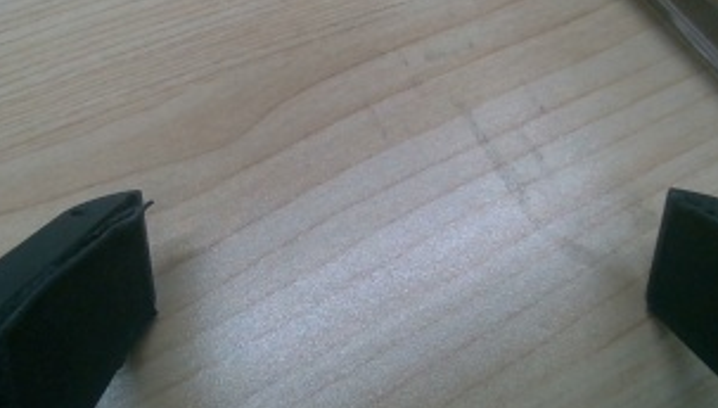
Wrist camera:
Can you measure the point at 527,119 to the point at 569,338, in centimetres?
5.0 cm

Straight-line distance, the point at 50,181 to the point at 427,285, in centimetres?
8.6 cm

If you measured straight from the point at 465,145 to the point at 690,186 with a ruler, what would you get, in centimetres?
5.1 cm

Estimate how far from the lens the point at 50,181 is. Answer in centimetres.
11.3 cm

